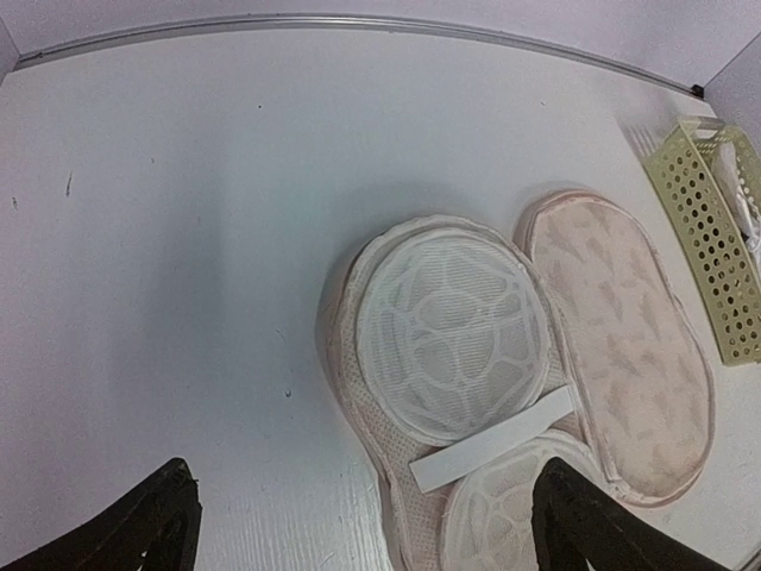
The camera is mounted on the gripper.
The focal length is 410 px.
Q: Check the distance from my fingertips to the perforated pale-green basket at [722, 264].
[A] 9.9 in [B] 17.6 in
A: B
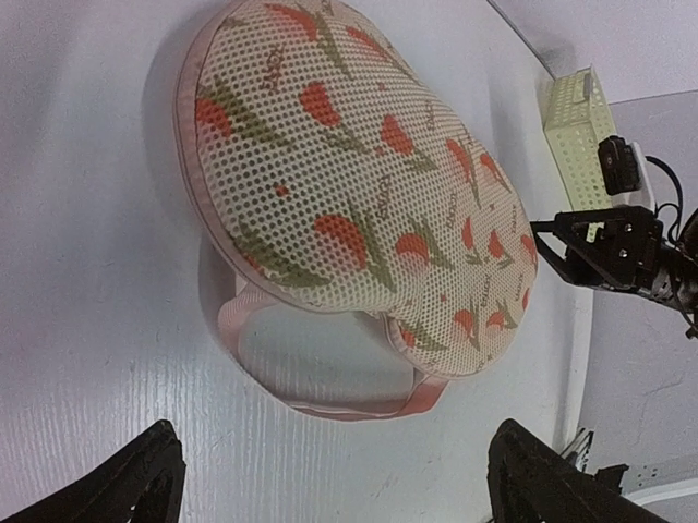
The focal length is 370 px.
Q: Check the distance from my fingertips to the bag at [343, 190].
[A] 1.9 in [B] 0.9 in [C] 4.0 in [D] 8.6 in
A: C
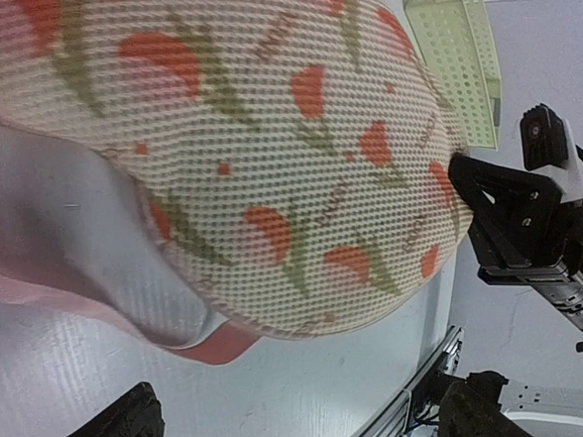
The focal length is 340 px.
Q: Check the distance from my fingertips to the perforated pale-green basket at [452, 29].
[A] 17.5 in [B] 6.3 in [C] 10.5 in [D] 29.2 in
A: A
